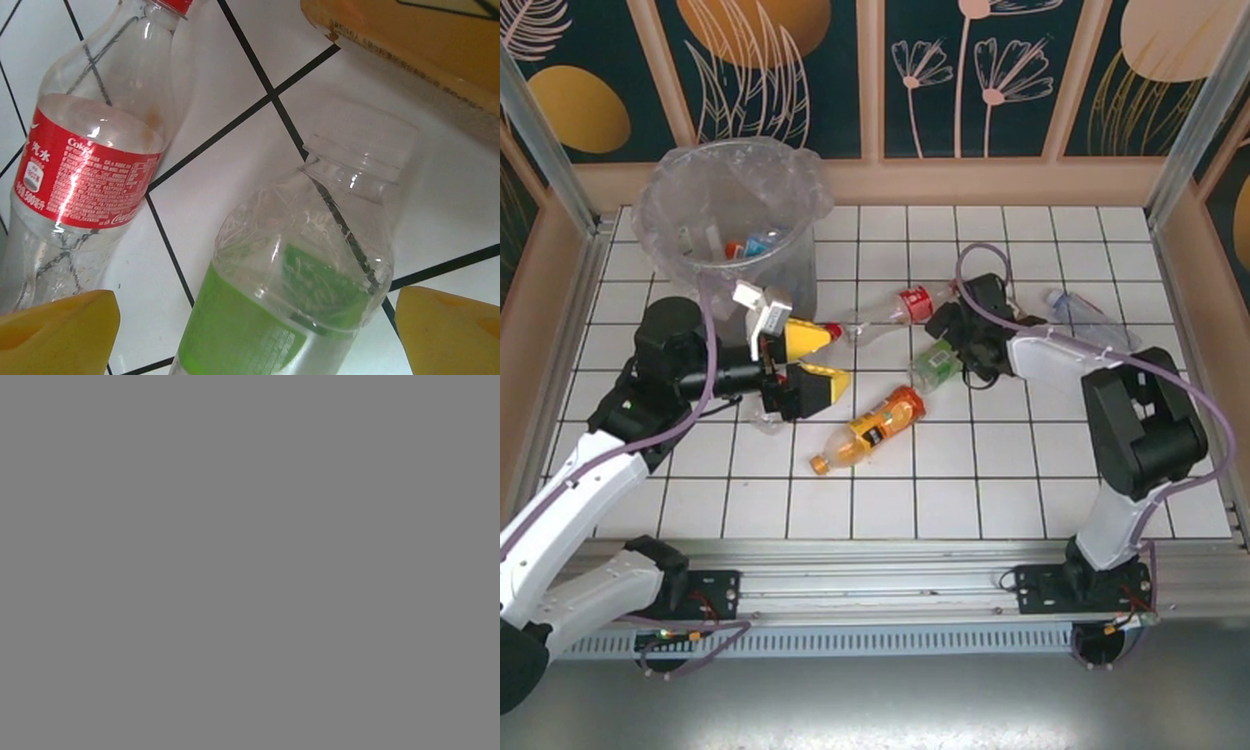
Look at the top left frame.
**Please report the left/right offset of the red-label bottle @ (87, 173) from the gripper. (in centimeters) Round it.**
Left by 8 centimeters

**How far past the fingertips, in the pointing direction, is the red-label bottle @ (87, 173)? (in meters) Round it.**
0.06 meters

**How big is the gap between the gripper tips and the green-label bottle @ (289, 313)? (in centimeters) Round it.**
1 centimeter

